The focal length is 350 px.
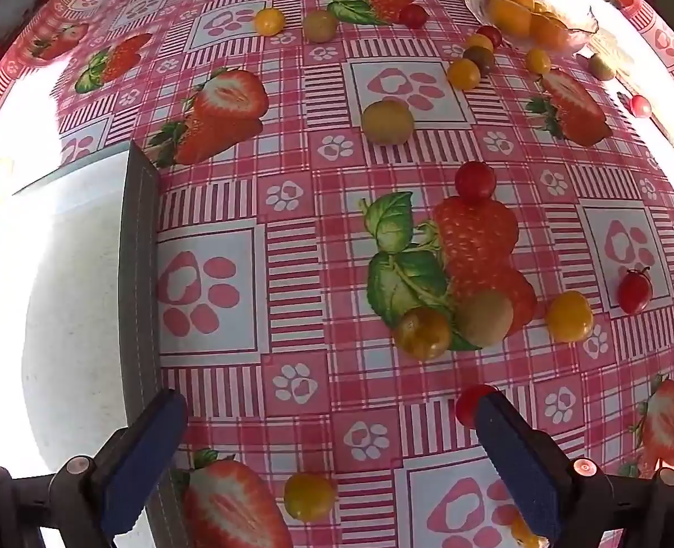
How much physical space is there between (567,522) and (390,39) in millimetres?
285

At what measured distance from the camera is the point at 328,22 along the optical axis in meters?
0.201

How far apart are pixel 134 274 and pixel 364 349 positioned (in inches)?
4.48

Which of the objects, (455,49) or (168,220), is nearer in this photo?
(168,220)

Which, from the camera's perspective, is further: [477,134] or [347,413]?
[477,134]

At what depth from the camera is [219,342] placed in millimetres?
155

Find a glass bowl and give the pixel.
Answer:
(528, 7)

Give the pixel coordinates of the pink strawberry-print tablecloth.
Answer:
(304,268)

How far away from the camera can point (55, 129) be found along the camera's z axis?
8.57 inches

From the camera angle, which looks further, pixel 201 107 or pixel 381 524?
pixel 201 107

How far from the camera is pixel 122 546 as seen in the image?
118 mm

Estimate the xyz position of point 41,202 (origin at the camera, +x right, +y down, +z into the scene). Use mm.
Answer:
(-192, -50, 163)

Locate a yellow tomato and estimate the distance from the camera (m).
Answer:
(309,496), 0.119 m

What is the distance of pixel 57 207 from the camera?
17.0 cm

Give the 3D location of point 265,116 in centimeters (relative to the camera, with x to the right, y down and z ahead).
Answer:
(-4.3, -9.8, 19.5)

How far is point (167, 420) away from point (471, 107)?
229 mm

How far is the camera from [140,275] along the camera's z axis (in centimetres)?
14.9

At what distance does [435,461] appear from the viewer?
0.134m

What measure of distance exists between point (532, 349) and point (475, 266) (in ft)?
0.165

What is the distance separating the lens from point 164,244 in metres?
0.172
